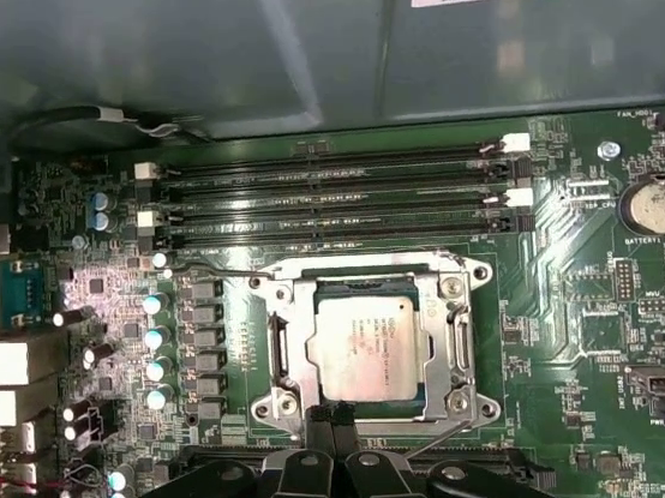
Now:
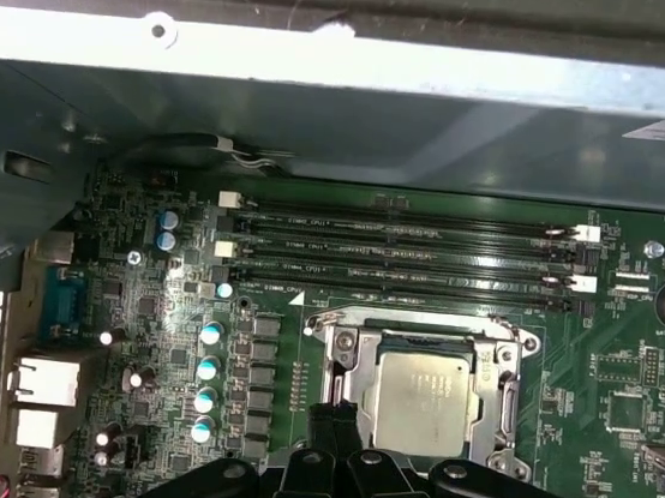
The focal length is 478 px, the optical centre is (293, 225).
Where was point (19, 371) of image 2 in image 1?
out of view
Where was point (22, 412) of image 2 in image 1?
out of view
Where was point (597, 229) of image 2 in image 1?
[525, 137]
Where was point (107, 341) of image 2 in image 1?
[59, 322]
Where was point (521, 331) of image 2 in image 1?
[467, 260]
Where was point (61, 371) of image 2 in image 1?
[13, 352]
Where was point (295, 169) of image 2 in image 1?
[214, 132]
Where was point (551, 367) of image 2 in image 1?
[509, 295]
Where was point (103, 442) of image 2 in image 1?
[70, 417]
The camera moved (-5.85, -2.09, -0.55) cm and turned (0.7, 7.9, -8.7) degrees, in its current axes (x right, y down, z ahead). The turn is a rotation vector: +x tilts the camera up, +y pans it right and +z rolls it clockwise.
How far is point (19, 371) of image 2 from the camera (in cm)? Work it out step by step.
In image 1: out of view, so can't triangulate
Depth by eye ≈ 17.8 cm
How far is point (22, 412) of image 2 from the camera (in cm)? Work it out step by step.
In image 1: out of view, so can't triangulate
Depth by eye ≈ 17.9 cm
